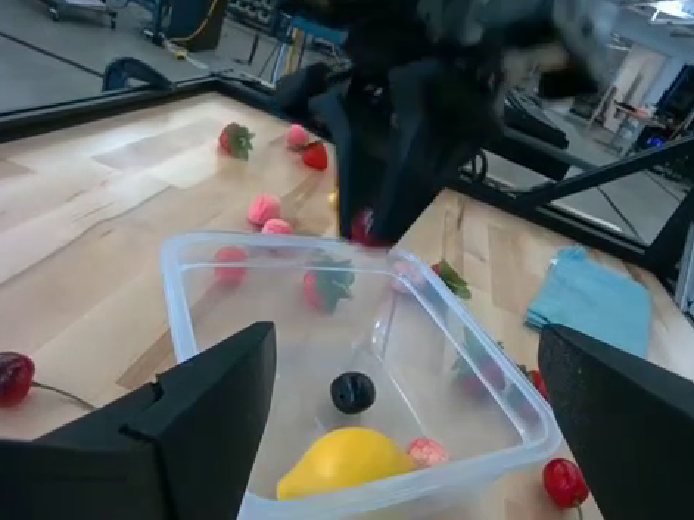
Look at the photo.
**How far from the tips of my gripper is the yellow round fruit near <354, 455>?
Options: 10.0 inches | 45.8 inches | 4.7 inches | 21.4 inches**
4.7 inches

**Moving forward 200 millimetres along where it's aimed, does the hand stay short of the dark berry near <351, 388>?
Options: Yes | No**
No

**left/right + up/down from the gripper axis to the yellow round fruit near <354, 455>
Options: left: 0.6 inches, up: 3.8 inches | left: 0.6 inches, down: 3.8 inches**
left: 0.6 inches, down: 3.8 inches

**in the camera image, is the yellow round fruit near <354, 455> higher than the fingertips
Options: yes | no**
no

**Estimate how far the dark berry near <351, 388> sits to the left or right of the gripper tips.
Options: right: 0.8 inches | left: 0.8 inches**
left: 0.8 inches

